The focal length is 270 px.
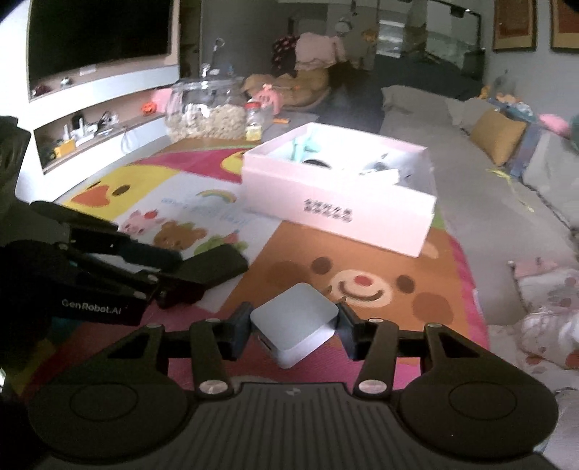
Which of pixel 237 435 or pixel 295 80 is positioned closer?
pixel 237 435

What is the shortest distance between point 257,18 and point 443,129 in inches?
127.82

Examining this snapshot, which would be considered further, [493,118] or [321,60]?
[321,60]

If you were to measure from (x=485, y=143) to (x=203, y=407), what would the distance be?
4.945 feet

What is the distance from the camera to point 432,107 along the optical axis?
5.382 ft

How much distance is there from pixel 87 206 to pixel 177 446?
387mm

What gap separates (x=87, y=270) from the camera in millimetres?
121

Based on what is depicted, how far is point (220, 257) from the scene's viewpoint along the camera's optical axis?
8.88 inches

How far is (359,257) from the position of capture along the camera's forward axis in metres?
0.25

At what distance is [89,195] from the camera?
32.3cm

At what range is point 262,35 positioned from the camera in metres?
2.94

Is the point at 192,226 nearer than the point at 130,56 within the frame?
Yes

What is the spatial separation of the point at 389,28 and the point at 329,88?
848 millimetres

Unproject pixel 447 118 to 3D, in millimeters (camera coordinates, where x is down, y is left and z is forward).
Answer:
(-941, -1153, 1615)

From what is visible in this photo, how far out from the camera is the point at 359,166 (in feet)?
1.35

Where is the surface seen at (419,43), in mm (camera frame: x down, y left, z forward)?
(-1789, -1123, 1705)

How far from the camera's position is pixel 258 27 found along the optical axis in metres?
2.88

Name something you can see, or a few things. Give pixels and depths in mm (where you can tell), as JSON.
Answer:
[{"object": "small white square box", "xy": [295, 324], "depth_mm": 123}, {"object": "mat", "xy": [398, 268], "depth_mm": 239}, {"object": "black case", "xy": [214, 266], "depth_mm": 217}, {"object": "small bottle", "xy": [253, 121], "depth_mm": 902}, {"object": "TV", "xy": [98, 36]}]
